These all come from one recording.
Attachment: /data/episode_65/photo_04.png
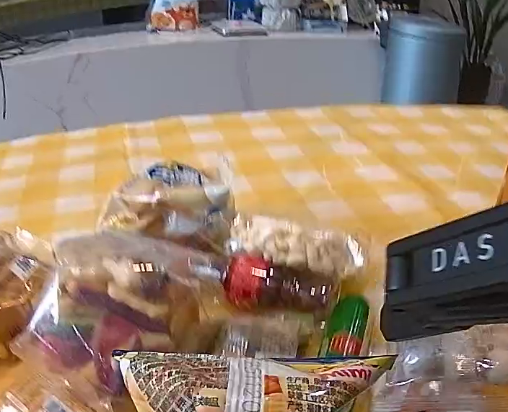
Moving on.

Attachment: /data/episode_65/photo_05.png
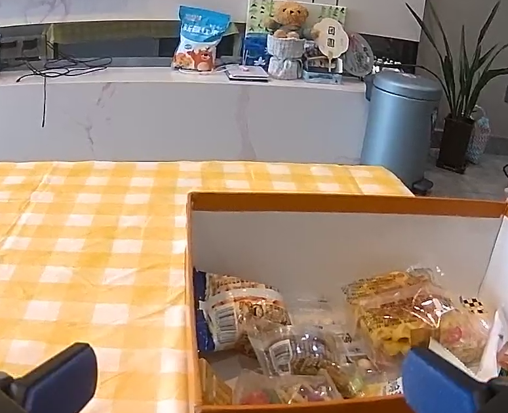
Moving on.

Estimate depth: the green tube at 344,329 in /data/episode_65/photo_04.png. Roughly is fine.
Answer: Roughly 0.26 m
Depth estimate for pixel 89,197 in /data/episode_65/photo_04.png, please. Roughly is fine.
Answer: Roughly 0.41 m
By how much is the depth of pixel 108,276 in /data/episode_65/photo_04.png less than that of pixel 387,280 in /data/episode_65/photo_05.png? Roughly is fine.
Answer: 0.18 m
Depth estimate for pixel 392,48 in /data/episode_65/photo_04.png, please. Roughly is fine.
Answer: Roughly 1.59 m
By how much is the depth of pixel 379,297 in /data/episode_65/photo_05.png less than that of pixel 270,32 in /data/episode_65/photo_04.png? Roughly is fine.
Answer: 1.26 m
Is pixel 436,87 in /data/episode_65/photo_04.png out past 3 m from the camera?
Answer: No
